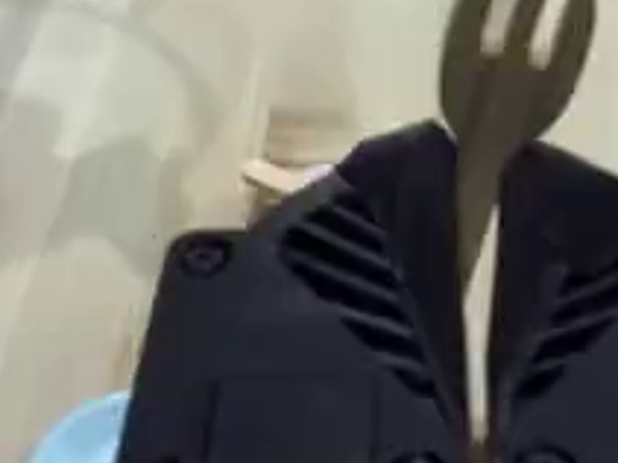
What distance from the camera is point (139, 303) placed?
0.501m

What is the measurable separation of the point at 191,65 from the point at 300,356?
49.0cm

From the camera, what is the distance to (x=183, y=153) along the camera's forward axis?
562 mm

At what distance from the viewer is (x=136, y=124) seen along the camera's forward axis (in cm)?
57.4

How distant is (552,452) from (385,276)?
0.040 meters

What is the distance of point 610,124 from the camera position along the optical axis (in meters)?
0.575

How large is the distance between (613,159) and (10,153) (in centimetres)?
31.0

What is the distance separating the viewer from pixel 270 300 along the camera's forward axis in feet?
0.451

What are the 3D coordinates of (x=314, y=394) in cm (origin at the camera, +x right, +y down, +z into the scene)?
(0.1, 1.8, 12.4)

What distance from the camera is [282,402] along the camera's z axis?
124 mm

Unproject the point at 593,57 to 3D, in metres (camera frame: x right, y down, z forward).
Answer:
(0.168, -0.102, 0.613)

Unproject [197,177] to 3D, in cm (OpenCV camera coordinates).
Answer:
(-5.4, -2.8, 55.1)

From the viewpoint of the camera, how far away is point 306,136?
569 millimetres

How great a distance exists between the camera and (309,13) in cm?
63.6

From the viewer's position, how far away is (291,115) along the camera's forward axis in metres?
0.580
